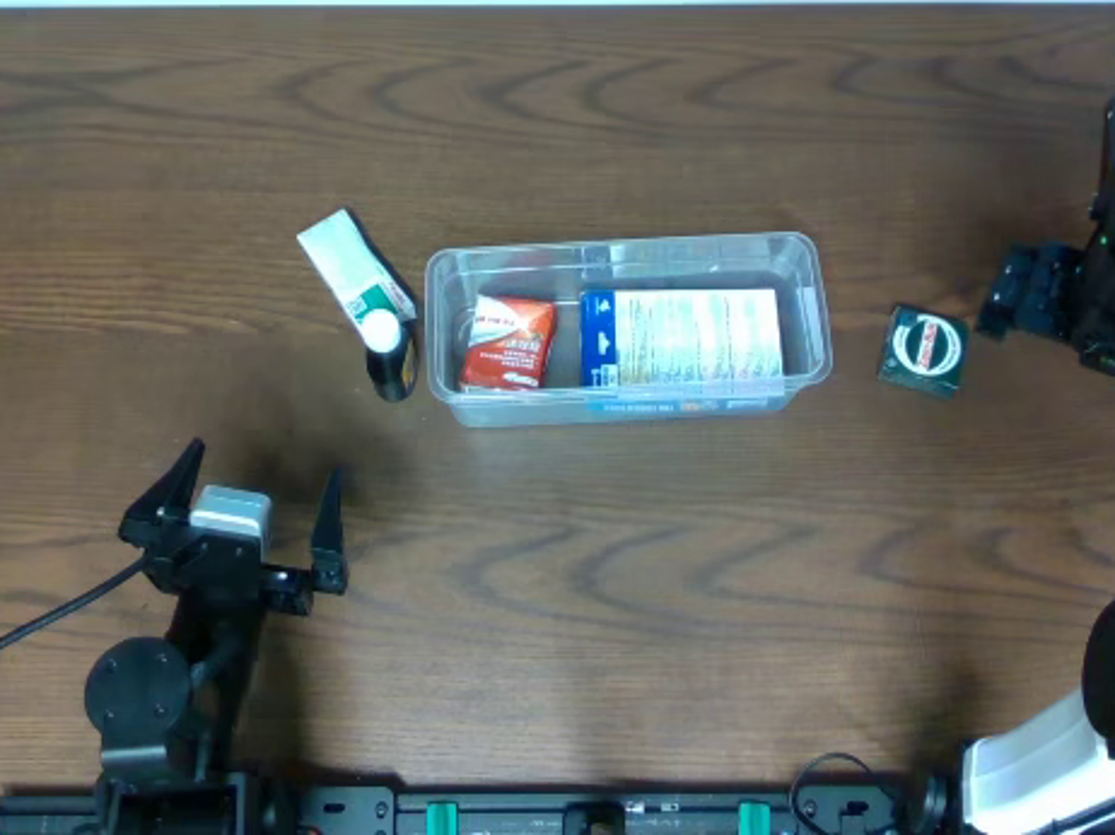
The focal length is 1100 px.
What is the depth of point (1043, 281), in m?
0.732
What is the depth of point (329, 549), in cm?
70.1
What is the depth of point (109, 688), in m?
0.592
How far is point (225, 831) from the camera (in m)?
0.624
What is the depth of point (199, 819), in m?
0.630
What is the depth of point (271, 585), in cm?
68.8
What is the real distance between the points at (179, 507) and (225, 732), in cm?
16.2
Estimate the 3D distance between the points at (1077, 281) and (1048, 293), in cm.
4.6
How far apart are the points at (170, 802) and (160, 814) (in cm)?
1.1
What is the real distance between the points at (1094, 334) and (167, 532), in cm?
59.9
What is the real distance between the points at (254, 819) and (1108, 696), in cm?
47.3
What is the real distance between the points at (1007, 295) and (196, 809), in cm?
61.6
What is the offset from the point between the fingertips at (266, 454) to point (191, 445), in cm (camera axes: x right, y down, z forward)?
-4.7, -0.7, -1.4
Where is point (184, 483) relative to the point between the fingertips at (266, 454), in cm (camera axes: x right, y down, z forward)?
-5.4, 1.9, -0.7
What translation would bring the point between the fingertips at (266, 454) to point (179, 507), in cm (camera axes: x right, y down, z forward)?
-5.7, 3.6, -0.8
